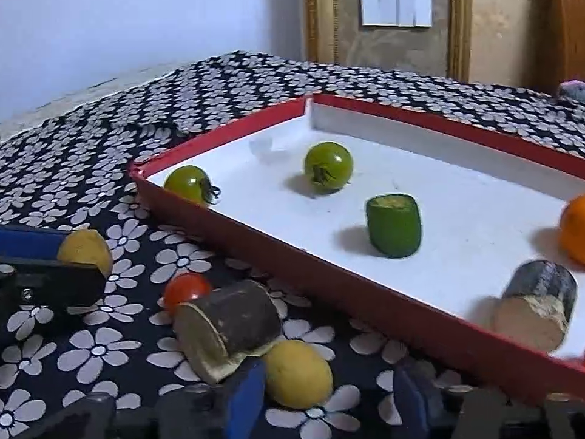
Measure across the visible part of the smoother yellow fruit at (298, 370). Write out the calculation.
Real size ≈ 2.6 cm
Edges: (298, 340), (298, 408)
Apparent size = 408 - 340 = 68 px
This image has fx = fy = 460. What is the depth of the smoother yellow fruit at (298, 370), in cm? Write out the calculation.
Distance = focal length * real size / apparent size = 460 * 2.6 / 68 = 17.6 cm
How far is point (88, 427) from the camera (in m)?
0.07
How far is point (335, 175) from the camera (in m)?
0.30
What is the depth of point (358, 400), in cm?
17.3
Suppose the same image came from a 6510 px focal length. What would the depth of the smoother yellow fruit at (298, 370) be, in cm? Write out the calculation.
Distance = focal length * real size / apparent size = 6510 * 2.6 / 68 = 248.9 cm
